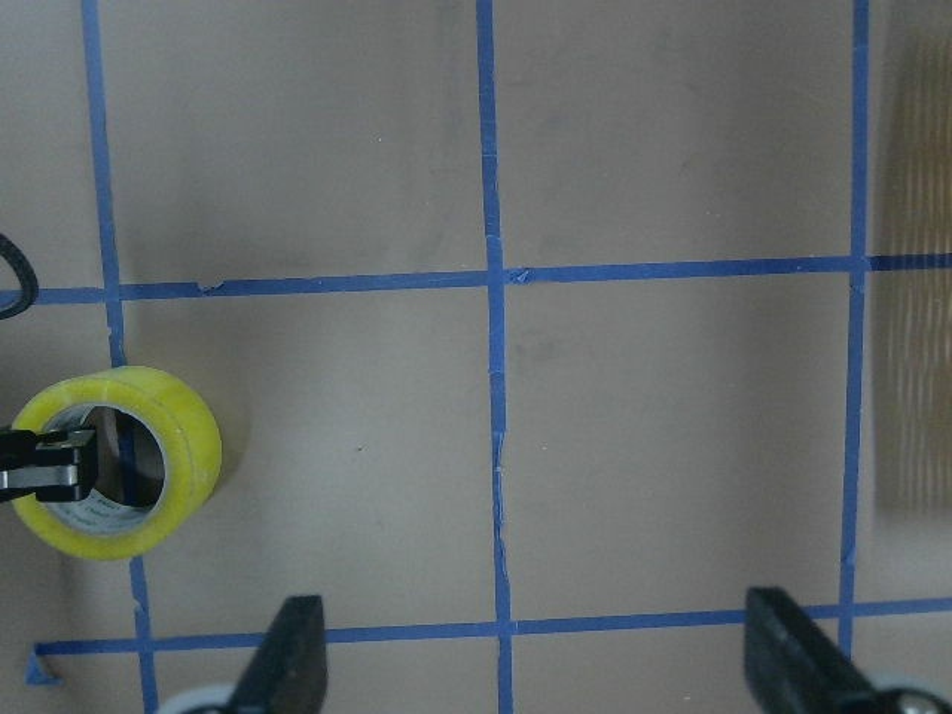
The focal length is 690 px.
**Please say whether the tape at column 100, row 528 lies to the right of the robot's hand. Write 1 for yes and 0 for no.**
0

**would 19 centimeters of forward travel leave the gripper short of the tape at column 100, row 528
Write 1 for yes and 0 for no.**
1

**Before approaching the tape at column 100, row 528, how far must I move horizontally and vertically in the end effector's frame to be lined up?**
left: 24.4 centimeters, down: 7.6 centimeters

